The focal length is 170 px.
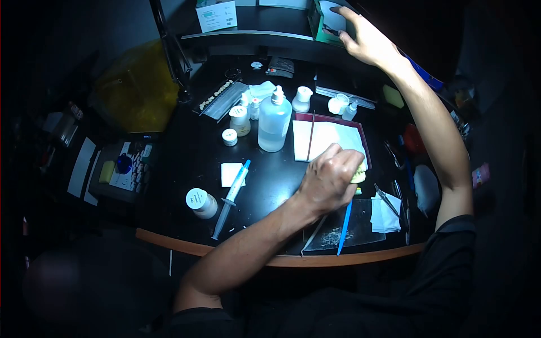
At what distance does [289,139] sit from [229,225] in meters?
0.229

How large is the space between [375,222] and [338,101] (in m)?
0.320

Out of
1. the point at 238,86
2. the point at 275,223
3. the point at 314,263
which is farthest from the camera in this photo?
the point at 238,86

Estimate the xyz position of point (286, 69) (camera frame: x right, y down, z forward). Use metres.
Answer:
(0.052, -0.341, 0.486)

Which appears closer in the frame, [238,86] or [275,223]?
[275,223]

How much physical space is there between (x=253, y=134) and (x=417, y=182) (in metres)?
0.480

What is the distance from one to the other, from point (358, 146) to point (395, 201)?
0.561 ft

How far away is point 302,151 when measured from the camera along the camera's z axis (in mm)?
380

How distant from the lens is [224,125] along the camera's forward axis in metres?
0.418

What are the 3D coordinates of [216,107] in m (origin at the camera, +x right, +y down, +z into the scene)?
(-0.136, -0.170, 0.395)

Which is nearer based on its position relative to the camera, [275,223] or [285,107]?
[275,223]

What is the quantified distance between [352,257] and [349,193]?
0.144m

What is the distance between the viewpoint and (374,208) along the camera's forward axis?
1.123 feet

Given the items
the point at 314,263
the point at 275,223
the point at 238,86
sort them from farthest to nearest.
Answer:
the point at 238,86
the point at 314,263
the point at 275,223

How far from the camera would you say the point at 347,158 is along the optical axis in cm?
24.2

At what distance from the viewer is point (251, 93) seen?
17.83 inches

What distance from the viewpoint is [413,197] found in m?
0.362

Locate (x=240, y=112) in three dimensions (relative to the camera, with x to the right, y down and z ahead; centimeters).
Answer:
(-6.5, -13.2, 34.9)

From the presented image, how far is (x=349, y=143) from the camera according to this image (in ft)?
1.311

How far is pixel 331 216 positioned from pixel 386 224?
0.150m

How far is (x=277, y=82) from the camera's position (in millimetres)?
484

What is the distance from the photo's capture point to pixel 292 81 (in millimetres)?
492
